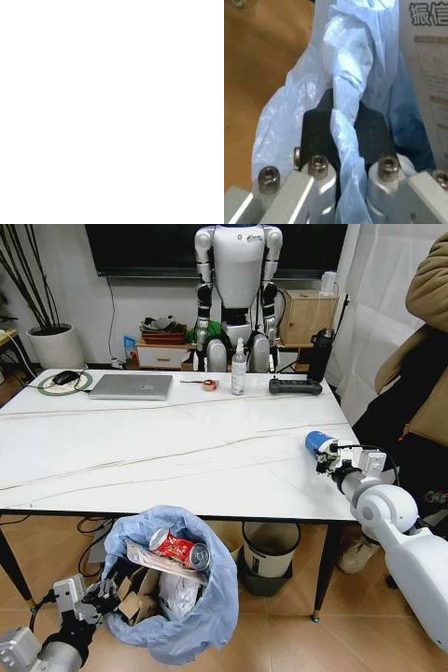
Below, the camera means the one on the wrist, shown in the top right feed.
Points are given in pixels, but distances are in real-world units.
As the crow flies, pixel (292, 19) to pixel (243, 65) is 452 mm.
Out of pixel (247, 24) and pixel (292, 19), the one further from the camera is pixel (292, 19).
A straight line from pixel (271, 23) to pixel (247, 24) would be 148 mm long.
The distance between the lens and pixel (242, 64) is 1099 mm.
